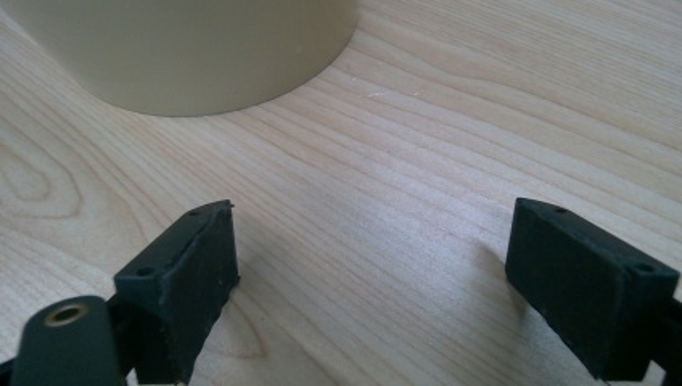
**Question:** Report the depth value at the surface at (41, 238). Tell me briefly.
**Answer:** Its depth is about 0.107 m.

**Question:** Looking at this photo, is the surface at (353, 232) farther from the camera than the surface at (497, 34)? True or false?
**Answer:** False.

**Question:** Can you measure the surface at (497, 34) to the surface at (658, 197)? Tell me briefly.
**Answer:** Best guess: 0.088 m.

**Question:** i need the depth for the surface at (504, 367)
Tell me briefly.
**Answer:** Depth: 0.089 m.

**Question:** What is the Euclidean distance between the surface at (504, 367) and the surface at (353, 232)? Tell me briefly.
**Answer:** Straight line: 0.054 m.

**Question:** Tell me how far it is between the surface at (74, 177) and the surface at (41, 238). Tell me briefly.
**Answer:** Close to 0.022 m.

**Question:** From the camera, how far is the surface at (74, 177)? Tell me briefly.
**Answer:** I'd estimate 0.117 m.

